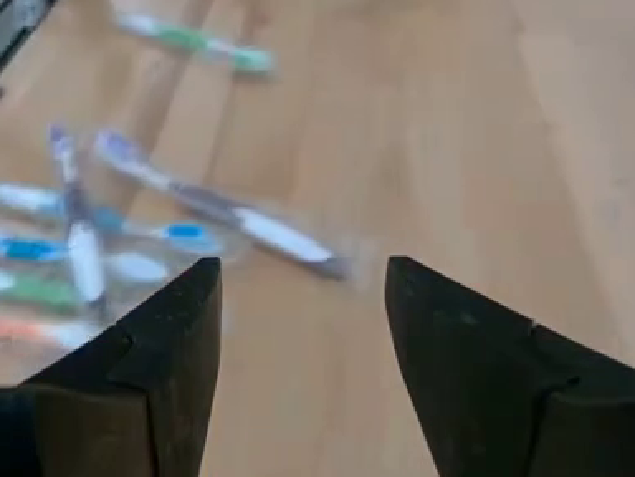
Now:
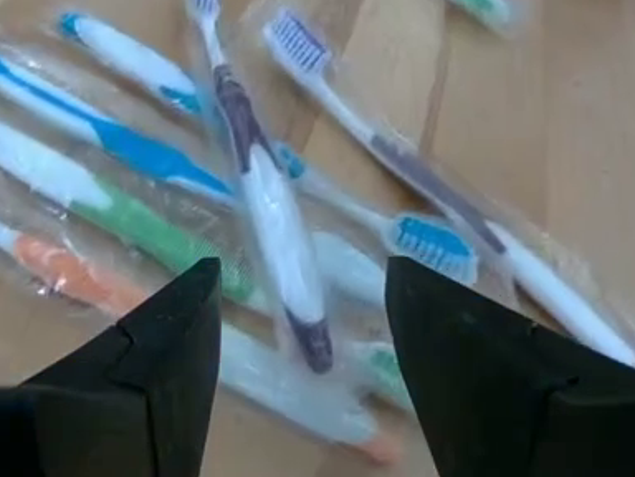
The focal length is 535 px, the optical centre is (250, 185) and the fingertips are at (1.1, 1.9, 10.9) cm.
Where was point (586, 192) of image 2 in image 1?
[321, 165]
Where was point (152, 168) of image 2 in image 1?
[31, 256]
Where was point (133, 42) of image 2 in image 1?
[23, 189]
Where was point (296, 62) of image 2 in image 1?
[120, 159]
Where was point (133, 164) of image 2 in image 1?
[21, 258]
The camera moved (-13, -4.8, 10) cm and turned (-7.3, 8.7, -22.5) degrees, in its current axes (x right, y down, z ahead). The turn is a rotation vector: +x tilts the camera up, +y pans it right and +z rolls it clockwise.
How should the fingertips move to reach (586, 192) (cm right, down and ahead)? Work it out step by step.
In image 1: (321, 165)
Lens distortion: small
Without the rotation = (321, 165) rotated by (7.3, -8.7, 22.5) degrees = (257, 111)
Parallax in x = 257 − 586 = -329 px
Pixels from centre = 257 − 250 = 7 px
Depth = (focal length × move right − pixels from centre × move ahead) ÷ parallax = (535 × (-13) − 7 × 10) ÷ (-329) = (-6955 − 70) ÷ (-329) = -7025 ÷ (-329) = 21.4 cm
Right of the camera ≈ 13.6 cm
Down from the camera ≈ 0.3 cm
From the fingertips = (right, down, depth) − fingertips = (13.6, 0.3, 21.4) − (1.1, 1.9, 10.9) = (12.5, -1.6, 10.5) cm
Between the fingers? no
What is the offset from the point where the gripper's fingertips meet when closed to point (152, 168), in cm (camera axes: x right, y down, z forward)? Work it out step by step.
In image 1: (31, 256)
Lens distortion: small
Without the rotation = (31, 256) rotated by (7.3, -8.7, 22.5) degrees = (-68, 79)
Parallax in x = -68 − 152 = -220 px
Pixels from centre = -68 − 250 = -318 px
Depth = (focal length × move right − pixels from centre × move ahead) ÷ parallax = (535 × (-13) − (-318) × 10) ÷ (-220) = (-6955 − (-3180)) ÷ (-220) = -3775 ÷ (-220) = 17.2 cm
Right of the camera = (x − centre x) × depth ÷ focal length = (152 − 250) × 17.2 ÷ 535 = -3.2 cm
Down from the camera = (y − centre y) × depth ÷ focal length = (168 − 185) × 17.2 ÷ 535 = -0.5 cm
From the fingertips = (right, down, depth) − fingertips = (-3.2, -0.5, 17.2) − (1.1, 1.9, 10.9) = (-4.3, -2.4, 6.3) cm
Between the fingers? no
